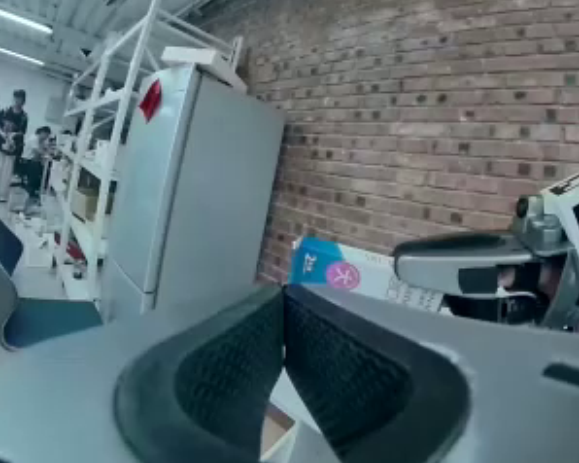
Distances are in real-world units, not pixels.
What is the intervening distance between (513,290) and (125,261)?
1.226 meters

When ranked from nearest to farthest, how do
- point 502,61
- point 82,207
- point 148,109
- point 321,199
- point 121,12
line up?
point 502,61
point 148,109
point 321,199
point 82,207
point 121,12

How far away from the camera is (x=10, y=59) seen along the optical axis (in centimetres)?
291.1

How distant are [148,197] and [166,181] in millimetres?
122

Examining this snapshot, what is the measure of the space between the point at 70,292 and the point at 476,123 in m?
2.313

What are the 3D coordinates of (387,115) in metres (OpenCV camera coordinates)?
(0.390, -0.433, 1.046)

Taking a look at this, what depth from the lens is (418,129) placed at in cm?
97.5

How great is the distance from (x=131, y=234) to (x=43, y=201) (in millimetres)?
2154

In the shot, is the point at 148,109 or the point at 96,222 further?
the point at 96,222

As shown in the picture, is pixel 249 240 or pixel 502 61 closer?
pixel 502 61

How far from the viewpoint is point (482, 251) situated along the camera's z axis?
212 mm

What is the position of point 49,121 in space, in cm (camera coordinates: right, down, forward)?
(-400.5, -157.2, 374.5)

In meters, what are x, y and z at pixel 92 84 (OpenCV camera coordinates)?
(-2.445, -1.661, 2.819)

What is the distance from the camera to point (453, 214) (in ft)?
3.020

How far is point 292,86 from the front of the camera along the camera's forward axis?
1.350m

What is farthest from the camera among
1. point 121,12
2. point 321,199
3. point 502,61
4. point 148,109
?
point 121,12

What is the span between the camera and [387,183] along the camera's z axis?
41.90 inches

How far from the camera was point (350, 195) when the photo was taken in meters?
1.165

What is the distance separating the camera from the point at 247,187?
48.41 inches

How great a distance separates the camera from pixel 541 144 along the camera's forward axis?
2.383 ft

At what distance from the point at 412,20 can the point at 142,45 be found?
1268mm

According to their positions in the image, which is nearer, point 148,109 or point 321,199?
point 148,109

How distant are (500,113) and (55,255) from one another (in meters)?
2.991
